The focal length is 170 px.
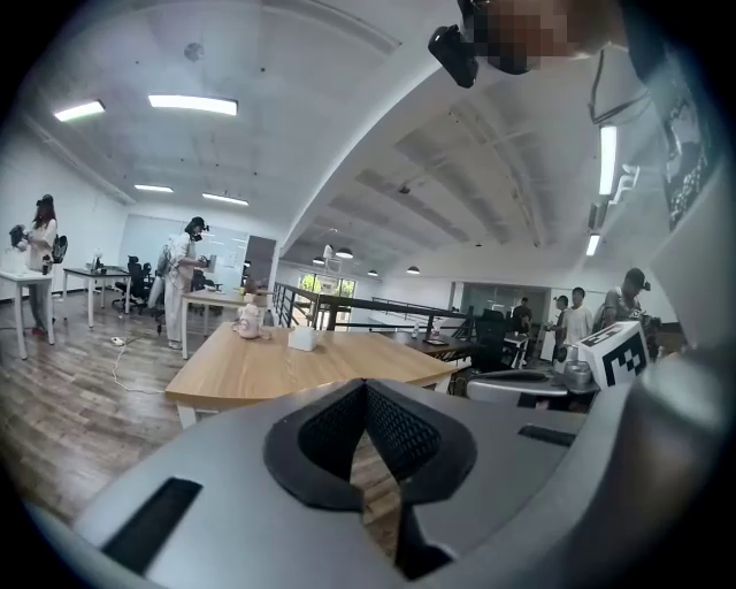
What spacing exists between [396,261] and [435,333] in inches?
217.27

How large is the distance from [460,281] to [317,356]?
607.6cm

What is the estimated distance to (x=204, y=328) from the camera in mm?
2116

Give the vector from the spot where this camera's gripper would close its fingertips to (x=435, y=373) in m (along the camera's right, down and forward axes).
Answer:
(0.330, 0.321, 0.650)

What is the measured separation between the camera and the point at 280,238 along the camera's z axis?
4963mm

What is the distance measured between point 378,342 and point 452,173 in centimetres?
345.4

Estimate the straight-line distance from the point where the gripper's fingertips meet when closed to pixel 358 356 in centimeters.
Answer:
80.1

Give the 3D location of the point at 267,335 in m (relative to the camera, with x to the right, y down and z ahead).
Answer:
(-0.505, 0.206, 0.819)

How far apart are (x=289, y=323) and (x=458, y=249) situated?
5980 mm

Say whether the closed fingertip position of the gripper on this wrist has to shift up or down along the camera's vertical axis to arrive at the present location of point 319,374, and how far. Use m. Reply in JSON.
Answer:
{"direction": "down", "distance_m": 0.236}

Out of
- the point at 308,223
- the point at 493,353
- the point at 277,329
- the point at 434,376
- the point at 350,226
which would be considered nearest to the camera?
the point at 434,376

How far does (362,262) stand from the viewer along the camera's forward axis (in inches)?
270.74

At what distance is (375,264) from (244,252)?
4722 mm

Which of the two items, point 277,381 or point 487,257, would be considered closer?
point 277,381

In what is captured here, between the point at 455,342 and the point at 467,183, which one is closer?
the point at 455,342

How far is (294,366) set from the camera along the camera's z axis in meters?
0.612

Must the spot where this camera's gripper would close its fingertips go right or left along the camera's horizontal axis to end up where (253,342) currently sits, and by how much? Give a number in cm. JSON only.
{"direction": "left", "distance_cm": 54.6}

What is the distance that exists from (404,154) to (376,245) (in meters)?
4.565

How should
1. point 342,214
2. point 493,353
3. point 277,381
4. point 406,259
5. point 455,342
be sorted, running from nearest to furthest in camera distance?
point 277,381, point 455,342, point 493,353, point 342,214, point 406,259

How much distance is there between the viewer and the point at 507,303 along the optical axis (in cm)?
478.3

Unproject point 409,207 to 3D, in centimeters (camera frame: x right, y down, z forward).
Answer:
(117.3, -229.5, 415.5)

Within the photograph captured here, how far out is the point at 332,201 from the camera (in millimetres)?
4458

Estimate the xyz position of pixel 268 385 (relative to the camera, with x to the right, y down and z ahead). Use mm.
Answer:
(-286, 269, 444)

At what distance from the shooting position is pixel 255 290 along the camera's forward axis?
204.3 cm

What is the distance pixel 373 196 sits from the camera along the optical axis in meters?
4.037

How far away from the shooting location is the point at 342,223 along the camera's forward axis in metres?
5.603

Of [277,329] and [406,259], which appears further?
[406,259]
